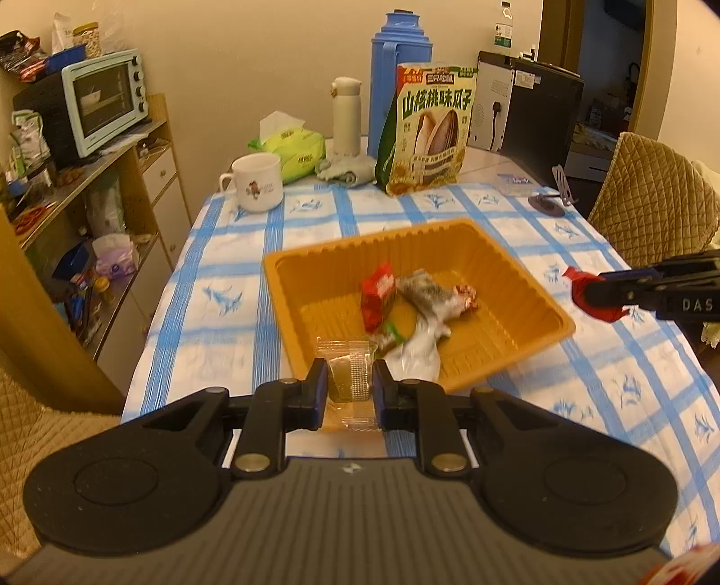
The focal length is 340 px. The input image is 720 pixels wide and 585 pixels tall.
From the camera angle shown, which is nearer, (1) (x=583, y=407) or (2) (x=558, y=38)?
(1) (x=583, y=407)

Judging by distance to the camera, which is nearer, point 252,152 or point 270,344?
point 270,344

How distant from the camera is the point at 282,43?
966mm

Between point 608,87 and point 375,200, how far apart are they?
465.7 cm

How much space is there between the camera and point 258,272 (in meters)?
0.441

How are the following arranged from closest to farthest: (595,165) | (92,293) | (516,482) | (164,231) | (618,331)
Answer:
(516,482) < (618,331) < (92,293) < (164,231) < (595,165)

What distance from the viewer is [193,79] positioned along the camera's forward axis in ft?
3.282

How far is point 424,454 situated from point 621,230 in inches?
44.19

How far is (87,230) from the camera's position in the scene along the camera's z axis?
3.077 feet

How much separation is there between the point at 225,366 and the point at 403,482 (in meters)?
0.310

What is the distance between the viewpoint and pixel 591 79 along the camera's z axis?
2.785m

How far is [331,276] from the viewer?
39.1 centimetres

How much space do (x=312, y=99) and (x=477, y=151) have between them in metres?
0.662

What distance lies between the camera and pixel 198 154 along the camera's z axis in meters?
1.214

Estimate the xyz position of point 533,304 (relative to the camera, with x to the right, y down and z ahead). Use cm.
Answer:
(20.0, 2.2, 33.3)

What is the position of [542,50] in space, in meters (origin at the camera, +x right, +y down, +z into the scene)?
(1.557, -1.915, 1.910)

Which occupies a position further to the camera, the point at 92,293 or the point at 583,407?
the point at 92,293

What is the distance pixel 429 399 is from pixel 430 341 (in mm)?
237

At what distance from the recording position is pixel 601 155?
2.632m

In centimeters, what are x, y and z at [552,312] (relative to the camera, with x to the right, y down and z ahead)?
(21.2, 2.9, 30.8)

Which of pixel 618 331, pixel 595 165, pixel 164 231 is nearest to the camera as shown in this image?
pixel 618 331

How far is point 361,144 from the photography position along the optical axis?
83.2cm

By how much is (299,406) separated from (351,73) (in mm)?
1278
